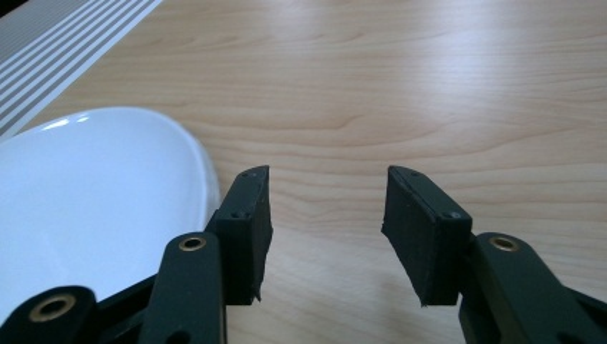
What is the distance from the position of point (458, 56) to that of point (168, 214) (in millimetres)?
211

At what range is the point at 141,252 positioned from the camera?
16.0 cm

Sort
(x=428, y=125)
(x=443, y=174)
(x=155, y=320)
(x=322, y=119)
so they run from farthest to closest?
(x=322, y=119) → (x=428, y=125) → (x=443, y=174) → (x=155, y=320)

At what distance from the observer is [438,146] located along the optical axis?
169mm

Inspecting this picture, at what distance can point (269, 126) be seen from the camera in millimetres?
207

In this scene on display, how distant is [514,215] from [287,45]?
0.211 metres

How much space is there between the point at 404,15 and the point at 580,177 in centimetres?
18.1

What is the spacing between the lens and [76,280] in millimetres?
158

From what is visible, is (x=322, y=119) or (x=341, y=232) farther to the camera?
(x=322, y=119)

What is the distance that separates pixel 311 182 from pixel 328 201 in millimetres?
16

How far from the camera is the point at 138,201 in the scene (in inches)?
7.02

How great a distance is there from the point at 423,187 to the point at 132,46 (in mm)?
351

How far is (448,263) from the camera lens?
0.073 m

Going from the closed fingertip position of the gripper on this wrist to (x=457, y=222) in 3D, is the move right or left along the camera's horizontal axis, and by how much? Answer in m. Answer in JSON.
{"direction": "right", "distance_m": 0.026}

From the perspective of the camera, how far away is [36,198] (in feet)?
0.647

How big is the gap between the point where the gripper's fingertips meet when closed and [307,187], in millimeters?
59

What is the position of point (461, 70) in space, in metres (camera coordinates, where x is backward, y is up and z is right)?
(-0.202, 0.066, 0.104)

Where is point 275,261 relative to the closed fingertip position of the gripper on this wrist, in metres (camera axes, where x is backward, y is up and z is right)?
(-0.036, -0.036, -0.022)

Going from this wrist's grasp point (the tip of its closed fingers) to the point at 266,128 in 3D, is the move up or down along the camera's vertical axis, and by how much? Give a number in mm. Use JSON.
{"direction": "up", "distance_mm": 35}

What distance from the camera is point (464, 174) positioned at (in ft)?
0.512

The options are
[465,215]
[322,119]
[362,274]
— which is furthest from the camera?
[322,119]

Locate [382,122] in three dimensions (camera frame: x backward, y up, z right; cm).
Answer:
(-18.9, 3.0, 4.9)

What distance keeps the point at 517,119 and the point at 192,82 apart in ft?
0.767

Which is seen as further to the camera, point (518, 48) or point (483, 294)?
point (518, 48)

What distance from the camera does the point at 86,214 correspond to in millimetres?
183

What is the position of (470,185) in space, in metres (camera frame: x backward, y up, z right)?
(-0.152, -0.007, 0.082)

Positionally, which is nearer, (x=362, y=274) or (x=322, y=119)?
(x=362, y=274)
